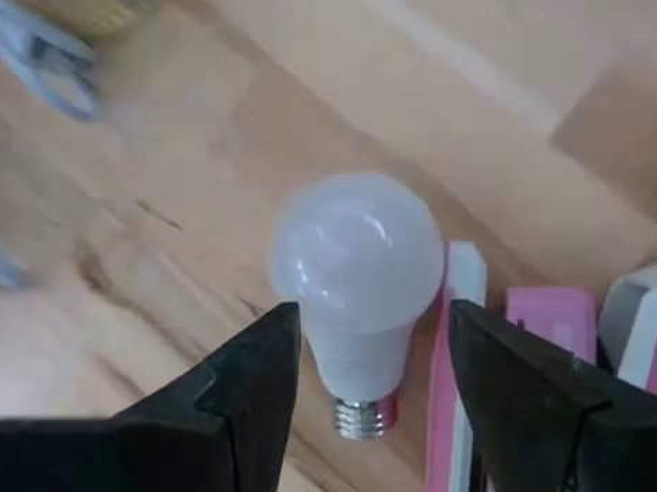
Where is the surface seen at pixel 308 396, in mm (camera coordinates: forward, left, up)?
(190, 8, -63)

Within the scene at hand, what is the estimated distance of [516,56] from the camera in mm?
161

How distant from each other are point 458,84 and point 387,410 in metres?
0.121

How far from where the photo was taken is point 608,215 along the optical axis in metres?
0.156

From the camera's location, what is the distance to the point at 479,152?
6.55 inches

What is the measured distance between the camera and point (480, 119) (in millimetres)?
166

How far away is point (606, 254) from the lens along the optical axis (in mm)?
156

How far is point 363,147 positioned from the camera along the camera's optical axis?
7.01 inches

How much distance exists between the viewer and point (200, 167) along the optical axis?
19.8 cm

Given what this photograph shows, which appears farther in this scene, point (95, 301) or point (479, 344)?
point (95, 301)

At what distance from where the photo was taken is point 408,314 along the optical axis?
132 millimetres

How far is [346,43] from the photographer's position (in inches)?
6.99

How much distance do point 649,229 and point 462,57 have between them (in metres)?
0.089

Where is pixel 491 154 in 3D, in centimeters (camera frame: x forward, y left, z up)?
(16.5, -6.0, 3.4)

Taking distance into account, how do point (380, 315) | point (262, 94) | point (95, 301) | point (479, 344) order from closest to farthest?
point (479, 344), point (380, 315), point (262, 94), point (95, 301)

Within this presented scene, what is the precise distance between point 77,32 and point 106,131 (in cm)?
4.4

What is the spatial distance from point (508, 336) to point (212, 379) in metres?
0.052

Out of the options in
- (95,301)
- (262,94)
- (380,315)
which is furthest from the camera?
(95,301)

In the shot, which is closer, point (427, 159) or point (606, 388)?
point (606, 388)

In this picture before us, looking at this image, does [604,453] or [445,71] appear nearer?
[604,453]

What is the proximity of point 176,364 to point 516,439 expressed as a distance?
166 mm

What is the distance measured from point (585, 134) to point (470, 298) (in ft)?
0.243

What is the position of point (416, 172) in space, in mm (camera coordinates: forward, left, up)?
(173, -34, 28)
